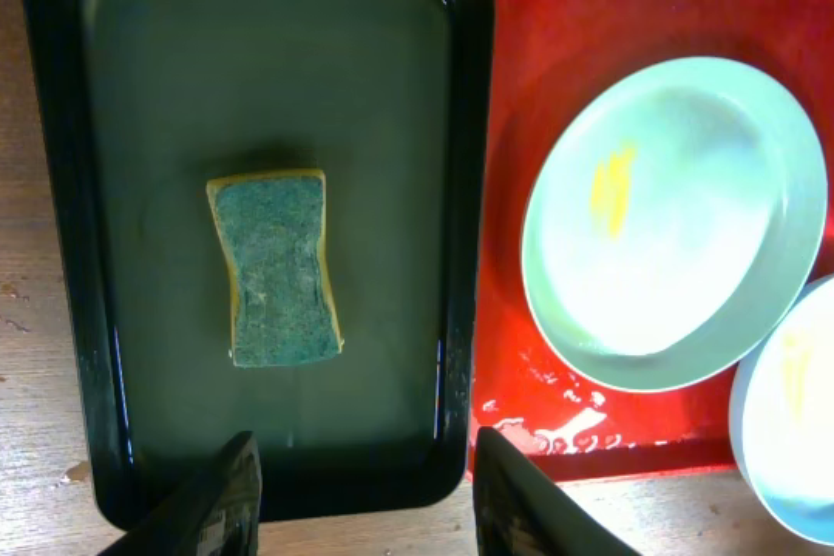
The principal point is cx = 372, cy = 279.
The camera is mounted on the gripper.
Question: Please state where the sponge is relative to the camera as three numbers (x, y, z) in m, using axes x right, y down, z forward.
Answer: (-0.047, -0.034, 0.232)

